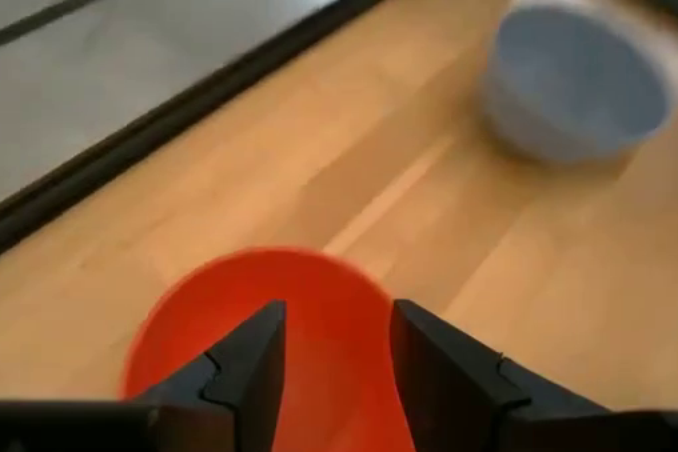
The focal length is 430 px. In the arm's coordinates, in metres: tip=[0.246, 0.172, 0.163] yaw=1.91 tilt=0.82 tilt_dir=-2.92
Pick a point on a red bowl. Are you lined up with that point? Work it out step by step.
Red bowl: at (318, 320)
Going straight down, the gripper lands at: (281, 404)
Error right in the picture: about 0.020 m
Error up in the picture: about 0.047 m
Picture right, in the arm's axes = (cos(yaw), sin(yaw)) = (cos(1.91), sin(1.91)) = (-0.333, 0.943)
Picture up, in the arm's axes = (-sin(yaw), cos(yaw)) = (-0.943, -0.333)
Move = error right * picture right + error up * picture up = 0.020 * (-0.333, 0.943) + 0.047 * (-0.943, -0.333) = (-0.051, 0.003) m
Target = tip + move = (0.246, 0.172) + (-0.051, 0.003) = (0.195, 0.175) m
Distance to move = sqrt((-0.051)^2 + 0.003^2) = 0.051 m
Lined up (within 0.02 m)? 0.051 >= 0.02, so no
